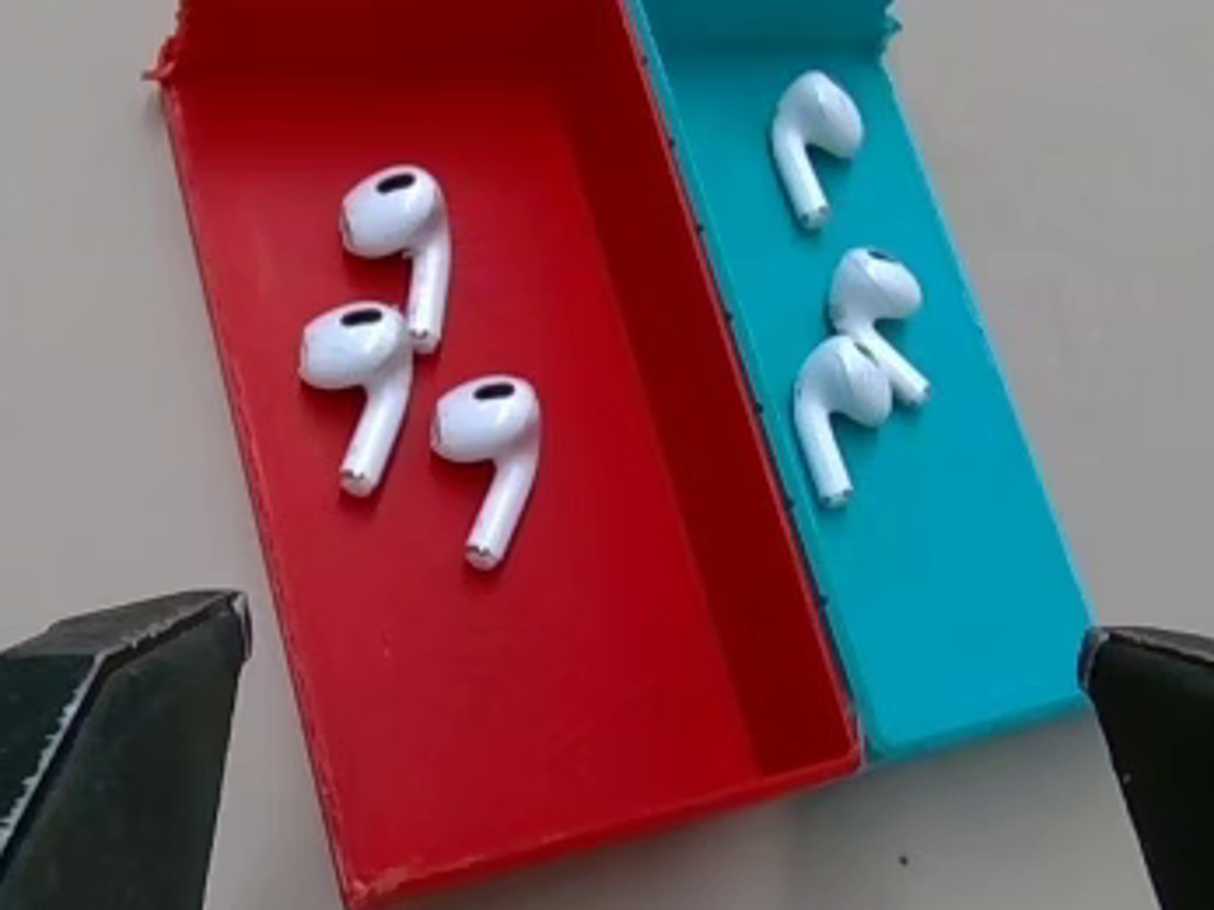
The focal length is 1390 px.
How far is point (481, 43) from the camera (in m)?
0.25
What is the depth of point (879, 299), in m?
0.26
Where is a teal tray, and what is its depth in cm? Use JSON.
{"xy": [939, 568], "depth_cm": 24.8}
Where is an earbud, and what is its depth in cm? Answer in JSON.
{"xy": [397, 215], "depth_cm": 22.7}
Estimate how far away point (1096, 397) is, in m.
0.28
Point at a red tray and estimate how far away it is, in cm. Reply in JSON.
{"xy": [631, 680], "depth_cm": 22.3}
